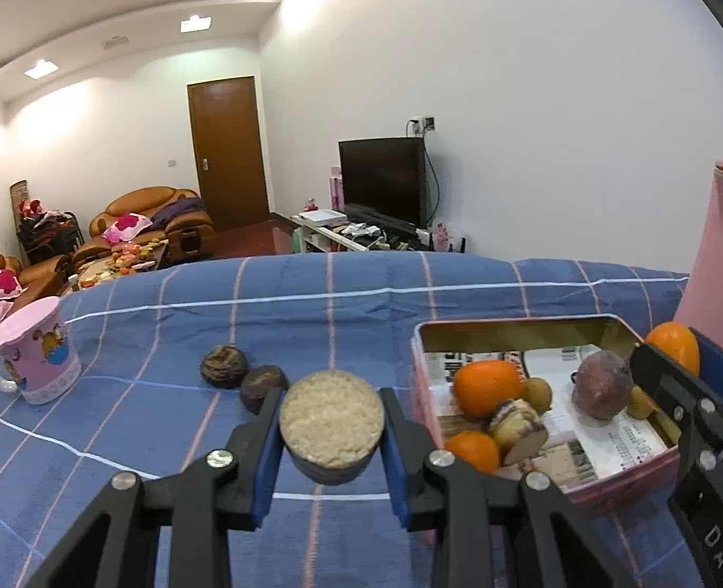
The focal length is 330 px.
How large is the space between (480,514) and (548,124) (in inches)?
50.95

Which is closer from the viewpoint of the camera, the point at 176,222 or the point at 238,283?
the point at 238,283

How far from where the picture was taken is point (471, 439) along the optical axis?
0.497 feet

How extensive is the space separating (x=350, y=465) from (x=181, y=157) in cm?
437.4

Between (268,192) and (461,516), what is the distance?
455.4cm

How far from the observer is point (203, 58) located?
9.948 feet

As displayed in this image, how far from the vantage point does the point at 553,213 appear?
1.042 meters

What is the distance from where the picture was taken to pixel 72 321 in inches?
11.80

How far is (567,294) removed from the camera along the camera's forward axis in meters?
0.273

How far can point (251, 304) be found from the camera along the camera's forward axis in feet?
0.938

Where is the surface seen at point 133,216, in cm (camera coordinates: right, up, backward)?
(-234.7, 85.5, -272.0)

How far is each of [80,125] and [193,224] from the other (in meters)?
2.319

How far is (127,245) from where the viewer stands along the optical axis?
1738 mm

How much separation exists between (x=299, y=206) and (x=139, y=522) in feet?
11.546

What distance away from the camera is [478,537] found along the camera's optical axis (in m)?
0.049

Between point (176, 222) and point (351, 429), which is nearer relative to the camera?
point (351, 429)

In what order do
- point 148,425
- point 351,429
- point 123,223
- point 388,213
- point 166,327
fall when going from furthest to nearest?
point 123,223, point 388,213, point 166,327, point 148,425, point 351,429

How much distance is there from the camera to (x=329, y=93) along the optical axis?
2.201 m

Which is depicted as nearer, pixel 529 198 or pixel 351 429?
pixel 351 429

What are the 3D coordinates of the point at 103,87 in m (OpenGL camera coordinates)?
(-3.080, 2.695, -2.449)

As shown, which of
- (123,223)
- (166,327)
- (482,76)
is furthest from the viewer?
(123,223)

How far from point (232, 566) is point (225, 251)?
11.364 feet

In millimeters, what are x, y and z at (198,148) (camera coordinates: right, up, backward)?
(-2016, 1895, -3462)
